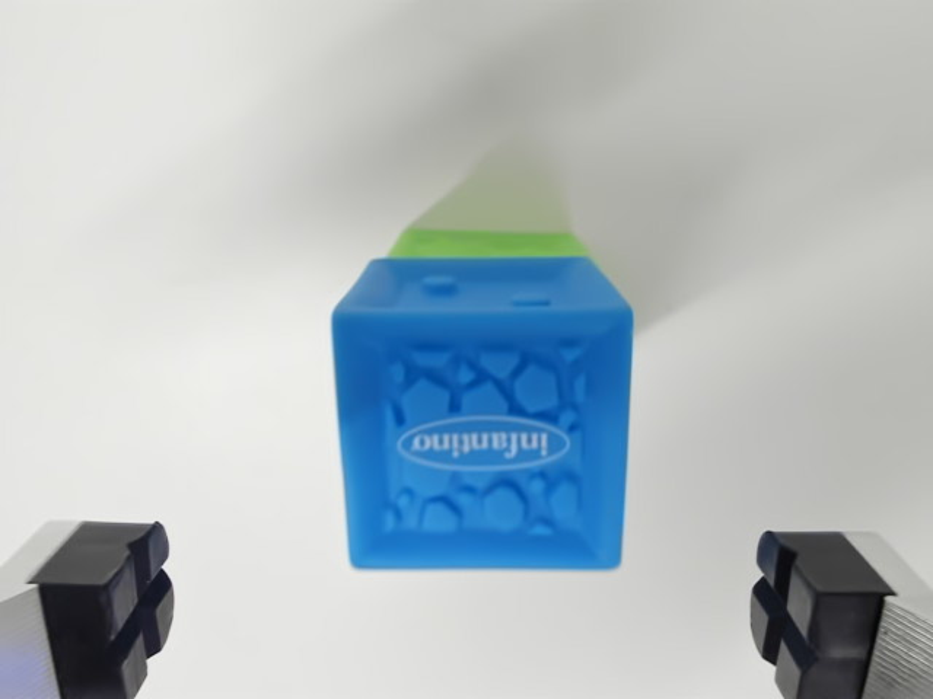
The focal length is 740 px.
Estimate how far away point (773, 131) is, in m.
0.22
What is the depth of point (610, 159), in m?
0.22
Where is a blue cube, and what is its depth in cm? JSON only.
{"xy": [484, 370], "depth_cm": 13.7}
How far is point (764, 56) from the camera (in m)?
0.21
